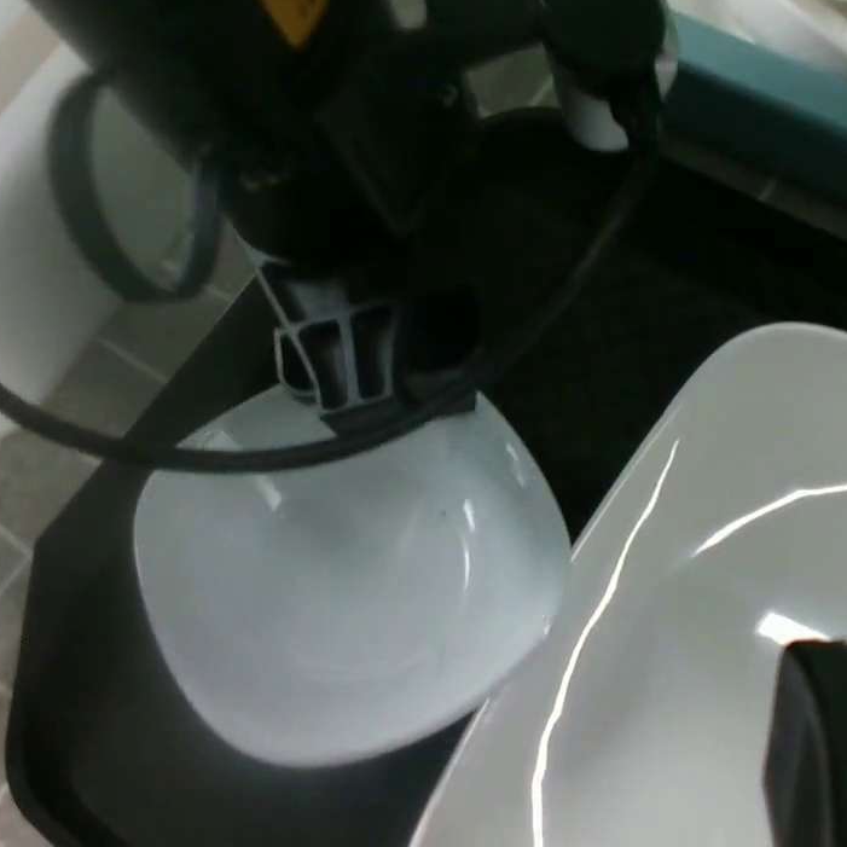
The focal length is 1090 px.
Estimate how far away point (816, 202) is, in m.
0.386
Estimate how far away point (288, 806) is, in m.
0.342
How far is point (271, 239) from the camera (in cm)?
27.2
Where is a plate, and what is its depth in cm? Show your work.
Pixel: (352, 579)
Edge pixels: (157, 639), (569, 543)
Span in the image = sqrt((569 - 157)^2 + (639 - 543)^2) = 423 px
True span: about 13.4 cm
Distance = focal length * true span / span in the image = 1090 * 13.4 / 423 = 34.5 cm
